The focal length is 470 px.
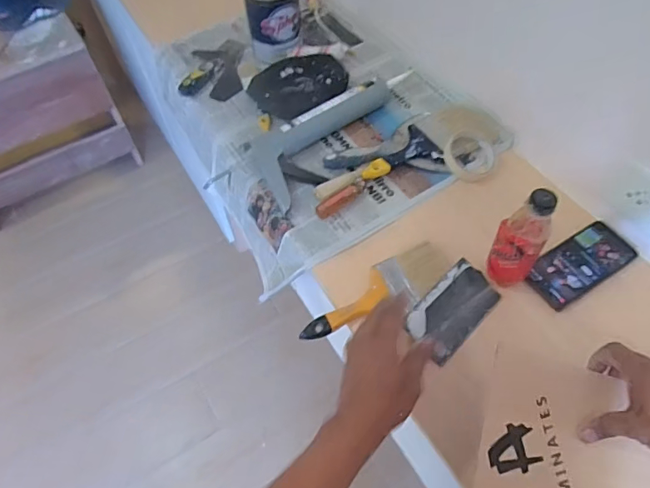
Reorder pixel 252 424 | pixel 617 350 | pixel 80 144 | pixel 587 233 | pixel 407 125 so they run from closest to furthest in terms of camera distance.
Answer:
pixel 617 350
pixel 587 233
pixel 407 125
pixel 252 424
pixel 80 144

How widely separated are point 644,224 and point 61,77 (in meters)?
1.553

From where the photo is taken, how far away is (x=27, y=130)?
1.517m

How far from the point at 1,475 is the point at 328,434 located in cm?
134.2

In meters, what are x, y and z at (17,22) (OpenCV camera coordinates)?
(-0.891, -0.644, 1.369)

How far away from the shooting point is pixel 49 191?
5.774 ft

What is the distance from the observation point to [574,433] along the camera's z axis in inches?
19.36

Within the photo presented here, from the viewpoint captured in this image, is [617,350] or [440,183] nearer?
[617,350]

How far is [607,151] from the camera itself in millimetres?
686

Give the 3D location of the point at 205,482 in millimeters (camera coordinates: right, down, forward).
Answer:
(-332, 665, 1315)

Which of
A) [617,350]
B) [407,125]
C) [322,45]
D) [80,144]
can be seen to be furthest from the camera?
[80,144]

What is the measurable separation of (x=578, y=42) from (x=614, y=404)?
0.501 metres

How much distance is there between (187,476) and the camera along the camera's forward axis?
4.361 ft

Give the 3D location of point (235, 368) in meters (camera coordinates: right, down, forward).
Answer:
(-0.277, 0.387, 1.469)

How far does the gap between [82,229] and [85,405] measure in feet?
2.336

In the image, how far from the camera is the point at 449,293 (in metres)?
0.652

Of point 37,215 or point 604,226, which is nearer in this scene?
point 604,226

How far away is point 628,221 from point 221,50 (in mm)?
816

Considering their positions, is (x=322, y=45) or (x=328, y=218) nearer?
(x=328, y=218)

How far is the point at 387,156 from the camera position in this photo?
2.592ft

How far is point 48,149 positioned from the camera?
1621 millimetres

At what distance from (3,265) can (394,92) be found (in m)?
1.634

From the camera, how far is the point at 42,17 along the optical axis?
1432mm
